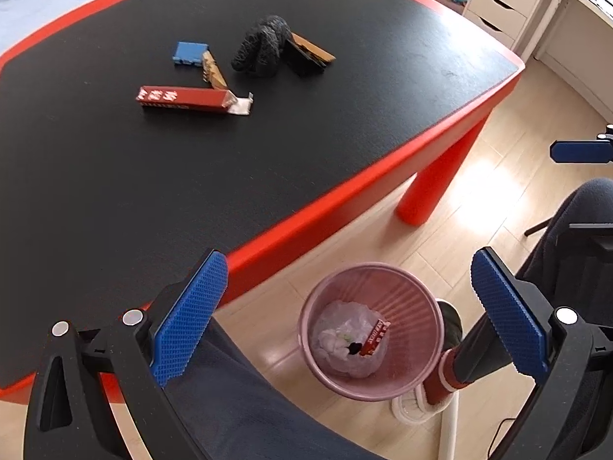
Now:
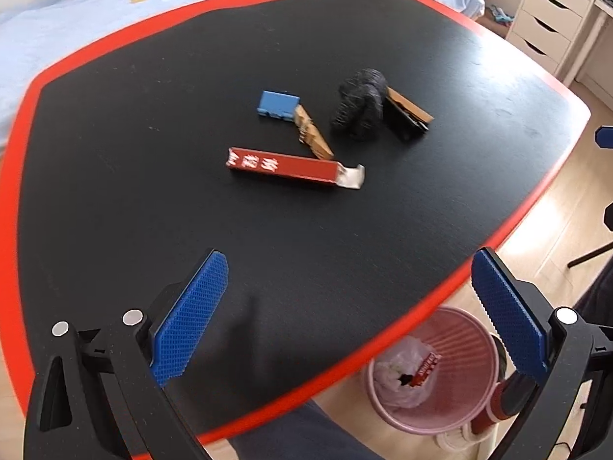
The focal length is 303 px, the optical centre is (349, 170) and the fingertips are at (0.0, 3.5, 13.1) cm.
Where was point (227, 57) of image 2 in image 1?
[159, 22]
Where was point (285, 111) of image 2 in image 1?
[195, 57]
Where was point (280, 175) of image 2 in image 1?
[178, 103]
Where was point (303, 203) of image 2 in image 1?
[198, 129]
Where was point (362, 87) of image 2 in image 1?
[259, 28]
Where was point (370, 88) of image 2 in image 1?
[265, 28]
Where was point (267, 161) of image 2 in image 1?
[168, 94]
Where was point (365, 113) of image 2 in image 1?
[260, 50]
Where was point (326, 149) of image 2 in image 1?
[222, 82]
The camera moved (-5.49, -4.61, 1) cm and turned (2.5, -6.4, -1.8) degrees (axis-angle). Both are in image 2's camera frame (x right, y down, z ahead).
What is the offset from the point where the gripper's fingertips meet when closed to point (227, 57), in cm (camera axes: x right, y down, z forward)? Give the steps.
Same point in image 1: (159, 22)
Lens distortion: too large to triangulate
Depth by eye: about 29.6 cm
Right of the camera: about -13.4 cm
Down from the camera: about -12.4 cm
Offset = (right, down, depth) - fingertips = (-13.4, -12.4, 29.6) - (0.0, 3.5, 13.1) = (-13.4, -15.9, 16.5) cm
Would closing now pinch that exact spot? no
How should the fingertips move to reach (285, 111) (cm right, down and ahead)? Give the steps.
Same point in image 1: (195, 57)
Lens distortion: too large to triangulate
Depth by eye: about 24.0 cm
Right of the camera: about -5.2 cm
Down from the camera: about -4.8 cm
Offset = (right, down, depth) - fingertips = (-5.2, -4.8, 24.0) - (0.0, 3.5, 13.1) = (-5.2, -8.3, 10.9) cm
Would closing now pinch that exact spot? no
